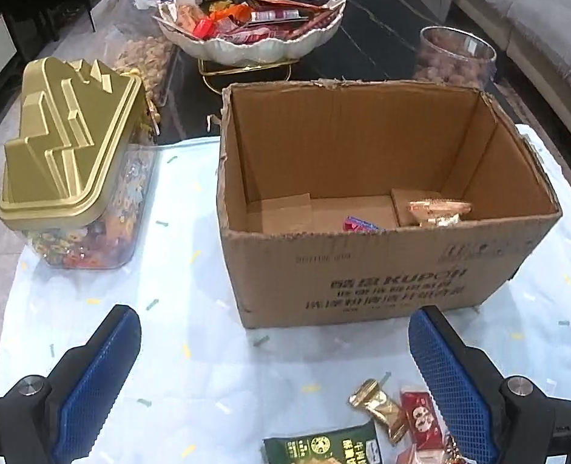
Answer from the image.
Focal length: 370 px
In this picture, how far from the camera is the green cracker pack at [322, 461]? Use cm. About 24.4 centimeters.
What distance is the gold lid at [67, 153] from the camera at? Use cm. About 27.6 centimeters.
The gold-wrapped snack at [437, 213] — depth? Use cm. About 33.5 centimeters.
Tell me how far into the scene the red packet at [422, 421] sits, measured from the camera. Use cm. About 25.5 centimeters.
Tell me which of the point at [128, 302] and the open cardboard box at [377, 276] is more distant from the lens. The point at [128, 302].
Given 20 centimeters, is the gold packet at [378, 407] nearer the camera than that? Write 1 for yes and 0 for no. 0
